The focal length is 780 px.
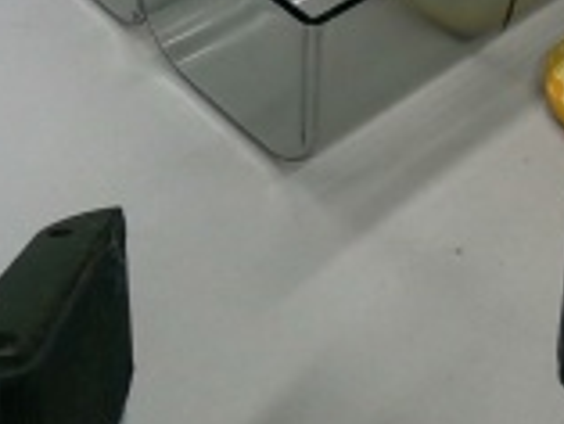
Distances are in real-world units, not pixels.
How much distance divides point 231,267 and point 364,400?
37 mm

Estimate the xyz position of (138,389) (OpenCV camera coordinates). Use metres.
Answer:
(-0.025, 0.032, 0.139)

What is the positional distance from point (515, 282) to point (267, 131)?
0.193 ft

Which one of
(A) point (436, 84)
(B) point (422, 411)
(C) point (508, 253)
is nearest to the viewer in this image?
(B) point (422, 411)

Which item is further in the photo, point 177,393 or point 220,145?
point 220,145

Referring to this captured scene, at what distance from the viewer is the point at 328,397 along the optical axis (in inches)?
5.41

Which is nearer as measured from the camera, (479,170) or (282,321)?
(282,321)

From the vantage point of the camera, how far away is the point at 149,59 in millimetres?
194

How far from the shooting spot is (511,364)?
0.463 ft

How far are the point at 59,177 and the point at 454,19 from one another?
9.1 cm

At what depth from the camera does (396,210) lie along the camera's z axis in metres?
0.163

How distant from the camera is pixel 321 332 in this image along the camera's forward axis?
0.146 metres

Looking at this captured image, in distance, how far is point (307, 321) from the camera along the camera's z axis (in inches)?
5.78

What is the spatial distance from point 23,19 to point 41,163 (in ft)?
0.174

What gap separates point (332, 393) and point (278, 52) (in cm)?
6.2

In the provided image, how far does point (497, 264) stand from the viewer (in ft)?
0.506

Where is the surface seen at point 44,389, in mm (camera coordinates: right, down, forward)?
(-19, 14, 62)

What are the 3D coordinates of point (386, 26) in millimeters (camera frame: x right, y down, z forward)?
(19, -34, 145)

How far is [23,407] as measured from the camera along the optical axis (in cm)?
6.0

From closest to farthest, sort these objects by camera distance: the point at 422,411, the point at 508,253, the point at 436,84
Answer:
the point at 422,411 < the point at 508,253 < the point at 436,84

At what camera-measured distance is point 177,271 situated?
15.4 cm

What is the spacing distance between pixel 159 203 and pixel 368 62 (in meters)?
0.052

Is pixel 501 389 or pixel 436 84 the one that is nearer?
pixel 501 389
